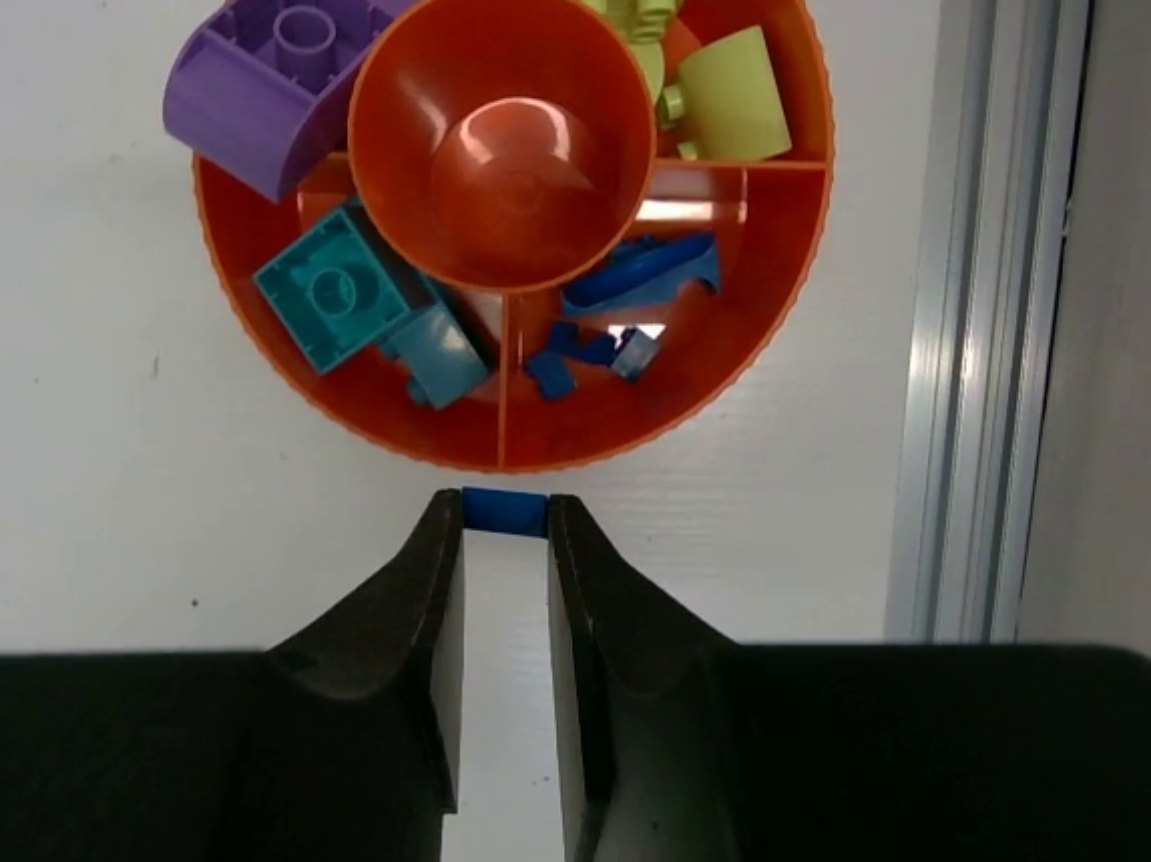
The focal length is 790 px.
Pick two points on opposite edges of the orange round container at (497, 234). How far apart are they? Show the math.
Actual size: about 14.7 cm
Edges: (197, 184), (830, 184)
Size in pixels = 830 - 197 = 633 px
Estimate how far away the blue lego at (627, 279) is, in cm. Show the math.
Actual size: about 4.6 cm
Edges: (564, 292), (719, 261)
Size in pixels = sqrt((719 - 564)^2 + (292 - 261)^2) = 158 px
Depth = focal length * actual size / size in pixels = 790 * 4.6 / 158 = 23.0 cm
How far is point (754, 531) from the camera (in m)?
0.286
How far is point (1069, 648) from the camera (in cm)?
3.5
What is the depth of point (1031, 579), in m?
0.314
